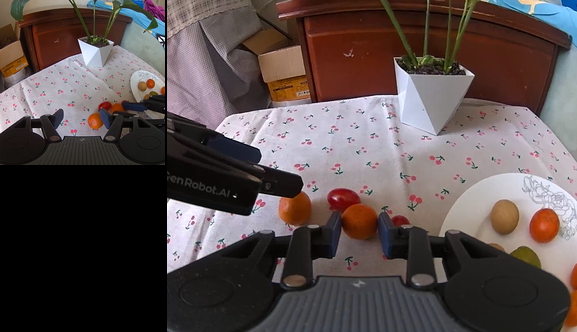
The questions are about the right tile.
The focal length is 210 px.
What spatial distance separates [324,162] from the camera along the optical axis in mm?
241

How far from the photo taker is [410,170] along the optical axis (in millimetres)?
227

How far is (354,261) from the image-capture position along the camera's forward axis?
159 millimetres

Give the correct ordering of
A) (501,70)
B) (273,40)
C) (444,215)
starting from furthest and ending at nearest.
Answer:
1. (273,40)
2. (501,70)
3. (444,215)

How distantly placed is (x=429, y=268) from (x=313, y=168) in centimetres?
19.2

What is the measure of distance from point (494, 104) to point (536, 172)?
0.548 ft

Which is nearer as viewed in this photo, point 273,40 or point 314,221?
point 314,221

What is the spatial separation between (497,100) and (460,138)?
0.516 ft

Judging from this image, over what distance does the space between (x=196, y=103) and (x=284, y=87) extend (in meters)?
0.222

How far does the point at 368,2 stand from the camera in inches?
8.77

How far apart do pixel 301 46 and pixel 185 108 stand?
329 mm

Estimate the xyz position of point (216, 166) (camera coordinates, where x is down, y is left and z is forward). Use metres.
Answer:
(0.000, 0.071, 0.081)

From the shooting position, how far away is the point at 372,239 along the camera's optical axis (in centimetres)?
17.2

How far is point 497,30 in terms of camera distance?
243 millimetres

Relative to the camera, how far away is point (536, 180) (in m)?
0.188

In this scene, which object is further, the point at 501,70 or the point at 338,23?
the point at 501,70

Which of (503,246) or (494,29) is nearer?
(503,246)

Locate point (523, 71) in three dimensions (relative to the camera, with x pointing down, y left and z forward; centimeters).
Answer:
(-16.7, -27.3, 28.8)

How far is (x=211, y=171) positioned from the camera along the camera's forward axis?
7.5 centimetres

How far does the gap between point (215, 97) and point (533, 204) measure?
0.569m

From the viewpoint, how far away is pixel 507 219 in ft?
0.493

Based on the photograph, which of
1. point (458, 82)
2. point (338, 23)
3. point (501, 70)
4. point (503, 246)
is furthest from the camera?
point (501, 70)

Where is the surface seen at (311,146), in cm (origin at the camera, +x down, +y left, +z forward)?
(-2.5, 7.5, 26.4)
